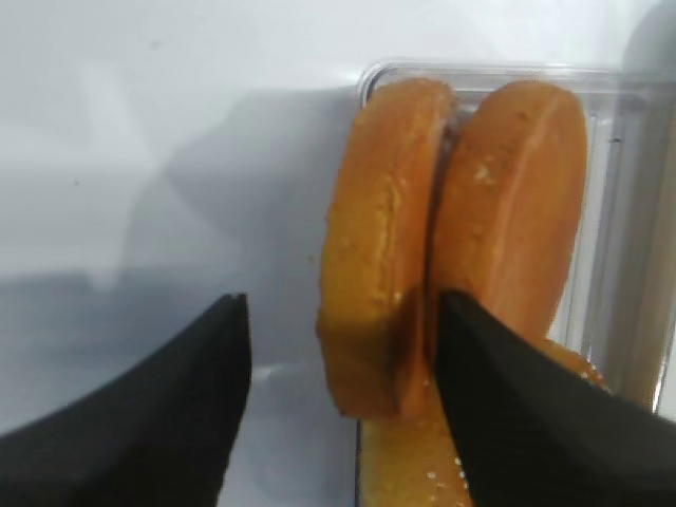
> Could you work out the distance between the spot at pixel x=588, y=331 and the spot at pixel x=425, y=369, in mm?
~129 mm
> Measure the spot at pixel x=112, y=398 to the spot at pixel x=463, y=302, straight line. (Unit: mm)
~69 mm
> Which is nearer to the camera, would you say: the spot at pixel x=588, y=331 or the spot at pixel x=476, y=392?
the spot at pixel x=476, y=392
